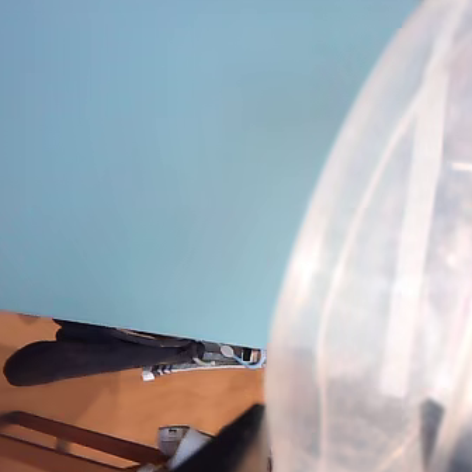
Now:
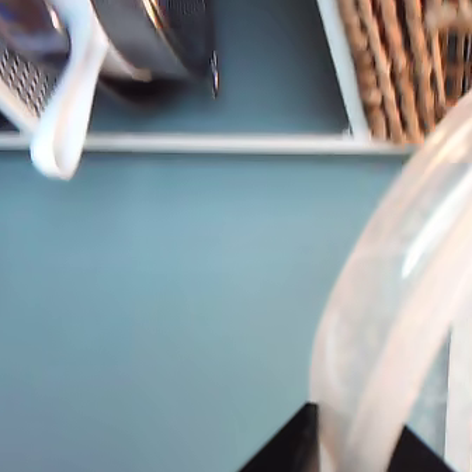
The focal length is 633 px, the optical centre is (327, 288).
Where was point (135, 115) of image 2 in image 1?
out of view
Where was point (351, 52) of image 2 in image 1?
out of view
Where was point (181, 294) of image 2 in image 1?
[122, 54]
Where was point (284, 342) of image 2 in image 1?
[239, 115]
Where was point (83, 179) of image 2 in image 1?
out of view
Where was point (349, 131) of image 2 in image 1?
out of view
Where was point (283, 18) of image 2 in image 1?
out of view
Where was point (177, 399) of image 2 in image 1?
[124, 173]
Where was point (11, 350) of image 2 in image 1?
out of view
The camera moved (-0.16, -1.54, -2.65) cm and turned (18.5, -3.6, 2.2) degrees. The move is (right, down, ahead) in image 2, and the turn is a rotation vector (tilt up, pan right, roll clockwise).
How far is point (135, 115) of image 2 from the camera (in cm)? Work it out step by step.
Same point in image 1: out of view, so can't triangulate
Estimated depth: about 64.0 cm
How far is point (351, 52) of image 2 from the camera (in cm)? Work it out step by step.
Same point in image 1: out of view, so can't triangulate
Estimated depth: about 43.9 cm
